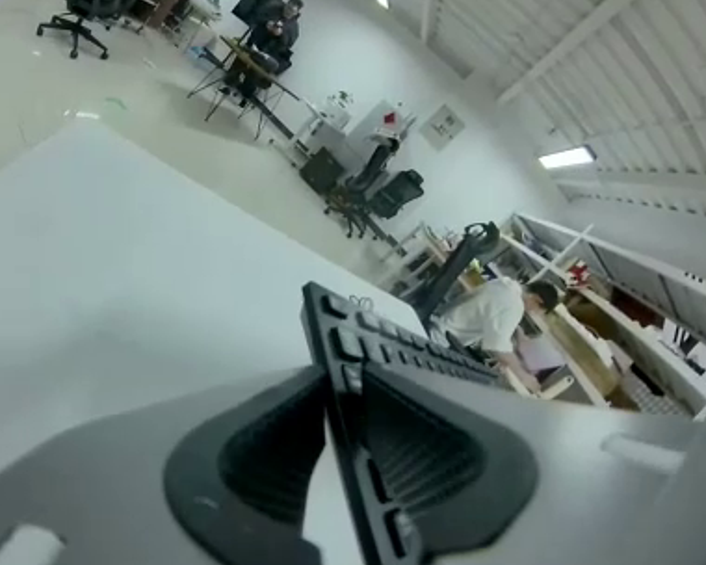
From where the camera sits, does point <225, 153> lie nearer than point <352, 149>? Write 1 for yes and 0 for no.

1

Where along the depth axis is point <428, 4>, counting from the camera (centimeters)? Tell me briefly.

About 232 centimetres from the camera.

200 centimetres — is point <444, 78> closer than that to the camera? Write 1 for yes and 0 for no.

0

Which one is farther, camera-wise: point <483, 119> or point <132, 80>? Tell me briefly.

Point <483, 119> sits farther back.

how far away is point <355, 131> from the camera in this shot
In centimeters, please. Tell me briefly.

Approximately 347 centimetres.

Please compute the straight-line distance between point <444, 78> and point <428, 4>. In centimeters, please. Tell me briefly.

About 124 centimetres apart.

